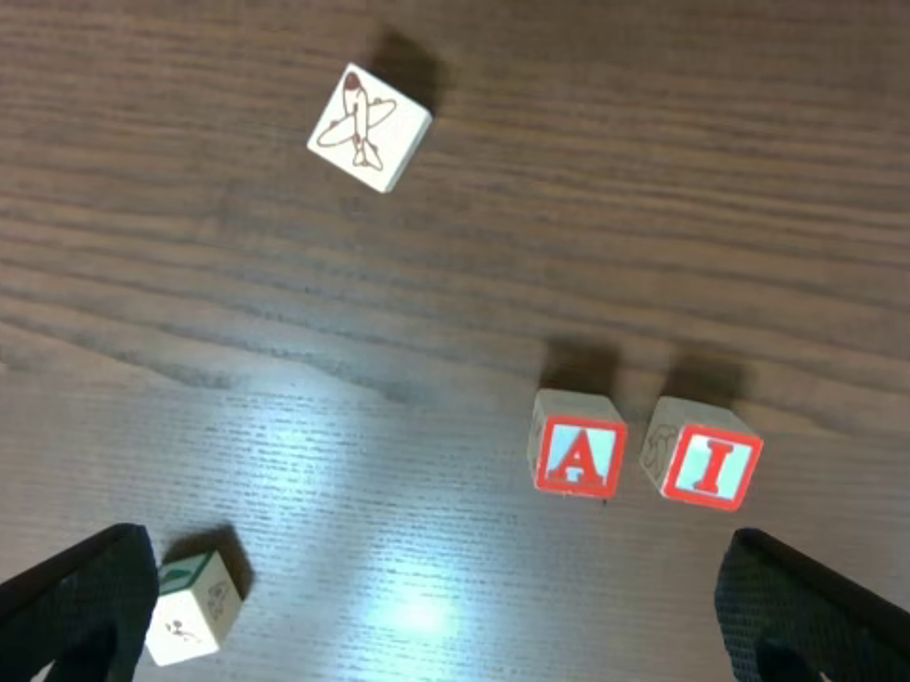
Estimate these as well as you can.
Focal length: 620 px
**Question:** A scan reads the image's pixels row by row starting from the bottom. Which does it reach first, the block at pixel x=374, y=124 or the plain white cube at pixel x=196, y=607?
A. the block
B. the plain white cube
**Answer:** B

**Question:** If the gripper is at the image centre, which way, right or left, must it move in the image to reach the plain white cube at pixel x=196, y=607?
A. right
B. left
**Answer:** B

**Question:** Would shifting the block at pixel x=374, y=124 a little to the right in the picture bring it closer to the plain white cube at pixel x=196, y=607 there?
A. yes
B. no
**Answer:** B

